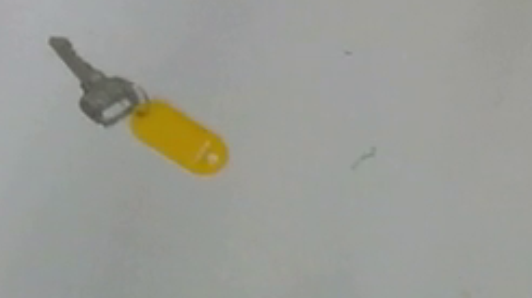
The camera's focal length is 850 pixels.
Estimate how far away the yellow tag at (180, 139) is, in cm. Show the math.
Actual size ≈ 4.8 cm
Endpoints: (135, 110), (223, 166)
Size in pixels = √((223 - 135)² + (166 - 110)²) = 104 px
Depth = focal length × actual size / size in pixels = 850 × 4.8 / 104 = 39.2 cm
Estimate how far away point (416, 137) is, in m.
0.422
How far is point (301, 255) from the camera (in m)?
0.391
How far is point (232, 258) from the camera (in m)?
0.384
